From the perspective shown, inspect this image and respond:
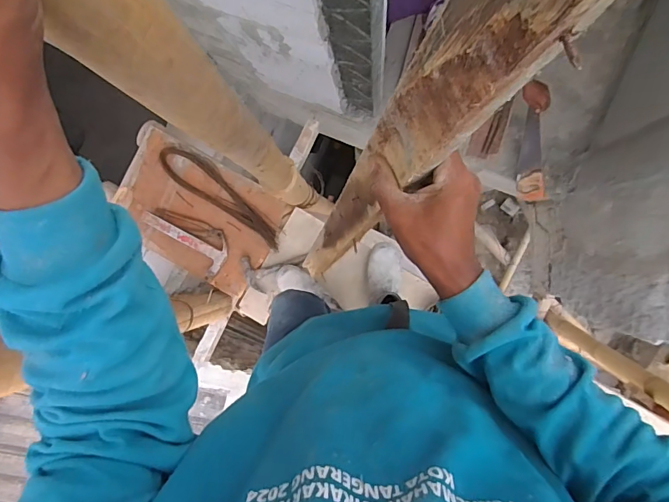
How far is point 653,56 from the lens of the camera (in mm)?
1611

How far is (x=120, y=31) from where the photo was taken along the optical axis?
0.818 ft

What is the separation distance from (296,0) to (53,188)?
42.70 inches

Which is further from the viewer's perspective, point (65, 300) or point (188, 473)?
point (188, 473)

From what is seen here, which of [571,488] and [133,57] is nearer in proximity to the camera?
[133,57]

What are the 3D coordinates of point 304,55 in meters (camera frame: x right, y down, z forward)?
(-0.104, -0.671, 1.502)

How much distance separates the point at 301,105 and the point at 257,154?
1.712 metres

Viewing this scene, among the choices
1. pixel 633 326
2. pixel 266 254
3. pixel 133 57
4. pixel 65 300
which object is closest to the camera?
pixel 65 300

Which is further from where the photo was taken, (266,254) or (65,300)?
(266,254)

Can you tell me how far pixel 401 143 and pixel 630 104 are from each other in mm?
1747

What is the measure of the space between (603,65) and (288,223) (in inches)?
60.27

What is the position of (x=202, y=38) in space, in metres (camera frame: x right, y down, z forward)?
(-0.505, -0.810, 1.654)

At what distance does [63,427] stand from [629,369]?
2.348 metres

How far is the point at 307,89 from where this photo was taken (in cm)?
181.5

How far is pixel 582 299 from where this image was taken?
5.831ft

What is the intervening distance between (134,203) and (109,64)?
1.128 meters

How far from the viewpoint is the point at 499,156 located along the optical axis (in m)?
1.955

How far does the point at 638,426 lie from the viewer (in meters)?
0.330

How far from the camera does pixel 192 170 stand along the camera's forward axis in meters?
1.293

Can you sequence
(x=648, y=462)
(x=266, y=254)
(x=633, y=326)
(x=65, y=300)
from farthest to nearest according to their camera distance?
(x=633, y=326) → (x=266, y=254) → (x=648, y=462) → (x=65, y=300)

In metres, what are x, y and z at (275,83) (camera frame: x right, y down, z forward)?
(-0.265, -0.739, 1.923)

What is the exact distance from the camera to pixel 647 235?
1.406 m

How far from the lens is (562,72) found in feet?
6.111
